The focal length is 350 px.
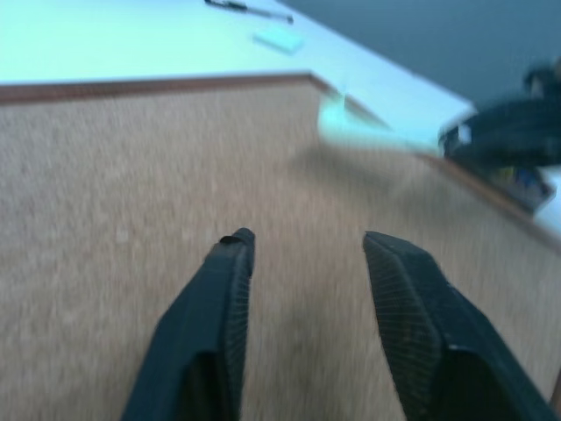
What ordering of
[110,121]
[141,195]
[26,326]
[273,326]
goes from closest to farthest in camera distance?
[26,326] → [273,326] → [141,195] → [110,121]

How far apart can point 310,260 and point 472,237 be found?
11.8 centimetres

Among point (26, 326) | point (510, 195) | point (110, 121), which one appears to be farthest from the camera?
point (510, 195)

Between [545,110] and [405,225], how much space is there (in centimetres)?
8.4

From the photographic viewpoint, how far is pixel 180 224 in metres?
0.15

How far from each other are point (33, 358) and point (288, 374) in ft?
0.24

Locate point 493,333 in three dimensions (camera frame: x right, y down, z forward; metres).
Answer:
(0.039, 0.022, 0.063)

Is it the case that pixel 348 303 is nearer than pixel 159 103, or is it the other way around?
pixel 348 303

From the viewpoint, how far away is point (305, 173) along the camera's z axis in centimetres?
20.8

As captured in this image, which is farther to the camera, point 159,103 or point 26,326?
point 159,103

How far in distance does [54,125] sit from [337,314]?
0.16 m

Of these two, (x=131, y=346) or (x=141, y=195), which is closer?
(x=131, y=346)

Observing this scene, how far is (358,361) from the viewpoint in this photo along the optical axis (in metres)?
0.12

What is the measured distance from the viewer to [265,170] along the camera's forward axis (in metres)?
0.20

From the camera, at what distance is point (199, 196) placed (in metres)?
0.16

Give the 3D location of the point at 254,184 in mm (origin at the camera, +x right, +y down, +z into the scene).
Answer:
(-13, -16, 184)

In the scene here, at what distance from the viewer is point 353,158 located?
0.788ft

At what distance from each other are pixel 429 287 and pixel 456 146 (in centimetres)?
10.4

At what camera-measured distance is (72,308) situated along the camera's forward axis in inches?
4.23

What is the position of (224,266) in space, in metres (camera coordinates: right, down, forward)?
(-0.014, 0.013, 0.087)

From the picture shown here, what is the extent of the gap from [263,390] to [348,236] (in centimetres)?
9.1

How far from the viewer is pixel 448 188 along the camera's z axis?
25.1 centimetres

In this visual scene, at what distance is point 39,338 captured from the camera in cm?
9.8
